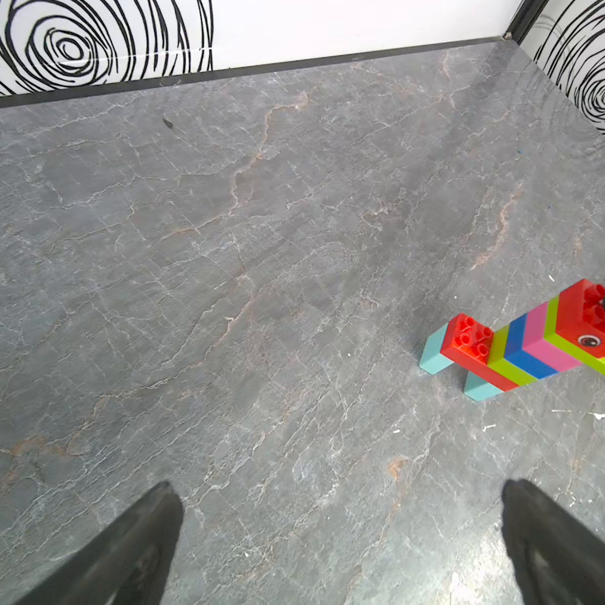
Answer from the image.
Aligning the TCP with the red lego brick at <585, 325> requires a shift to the right.
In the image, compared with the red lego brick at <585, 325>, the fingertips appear lower.
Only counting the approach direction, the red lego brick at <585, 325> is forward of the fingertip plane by 0.111 meters.
